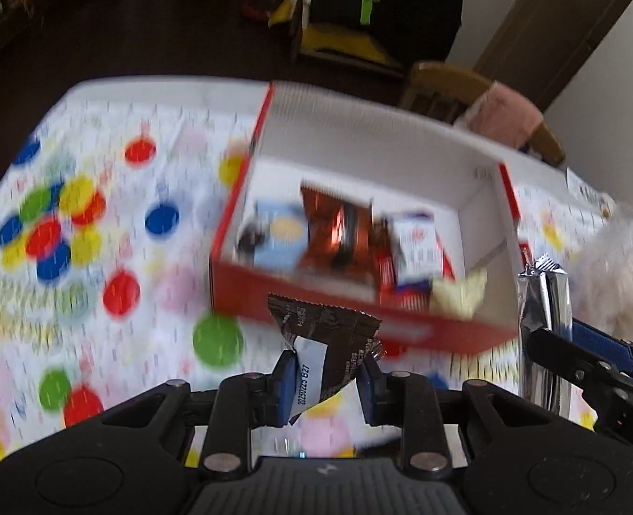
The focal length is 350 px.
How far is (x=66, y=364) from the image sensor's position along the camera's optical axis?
243mm

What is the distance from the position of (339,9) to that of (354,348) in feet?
5.946

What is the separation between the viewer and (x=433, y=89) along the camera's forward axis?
70.9cm

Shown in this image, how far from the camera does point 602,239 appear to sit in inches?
14.38

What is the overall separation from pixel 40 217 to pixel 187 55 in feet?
5.885

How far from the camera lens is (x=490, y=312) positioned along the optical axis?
335 mm

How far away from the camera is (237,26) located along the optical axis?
193.2 centimetres

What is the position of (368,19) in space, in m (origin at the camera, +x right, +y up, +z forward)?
(0.251, 1.209, 1.472)

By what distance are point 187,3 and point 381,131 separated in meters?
2.682

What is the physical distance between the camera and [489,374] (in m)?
0.340

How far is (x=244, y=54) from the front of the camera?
5.740 feet

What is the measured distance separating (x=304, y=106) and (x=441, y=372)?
1.014ft

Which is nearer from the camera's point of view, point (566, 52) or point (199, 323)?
point (199, 323)

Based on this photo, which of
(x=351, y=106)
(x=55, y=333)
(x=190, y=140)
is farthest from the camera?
(x=190, y=140)

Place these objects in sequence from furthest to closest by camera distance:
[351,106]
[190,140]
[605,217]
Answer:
[605,217] → [190,140] → [351,106]

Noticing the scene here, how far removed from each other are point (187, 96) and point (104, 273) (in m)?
0.285

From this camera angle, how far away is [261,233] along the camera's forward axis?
1.118 ft

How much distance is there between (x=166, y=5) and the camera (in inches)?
78.07

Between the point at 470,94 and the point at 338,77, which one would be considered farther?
the point at 338,77

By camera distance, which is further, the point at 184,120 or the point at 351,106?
the point at 184,120

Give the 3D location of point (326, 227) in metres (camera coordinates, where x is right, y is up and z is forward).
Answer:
(0.009, 0.028, 0.326)

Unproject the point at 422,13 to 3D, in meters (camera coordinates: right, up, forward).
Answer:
(0.533, 1.266, 1.435)

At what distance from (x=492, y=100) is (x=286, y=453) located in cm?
82.2
